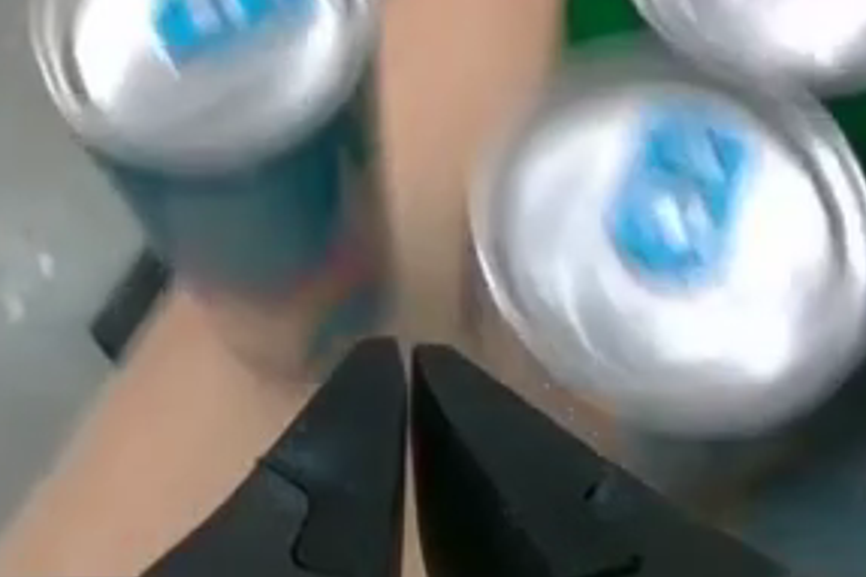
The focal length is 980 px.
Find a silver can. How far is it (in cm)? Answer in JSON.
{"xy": [203, 4], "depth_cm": 14.8}
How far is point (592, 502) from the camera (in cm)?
6.8
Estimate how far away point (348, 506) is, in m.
0.067
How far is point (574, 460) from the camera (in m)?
0.075
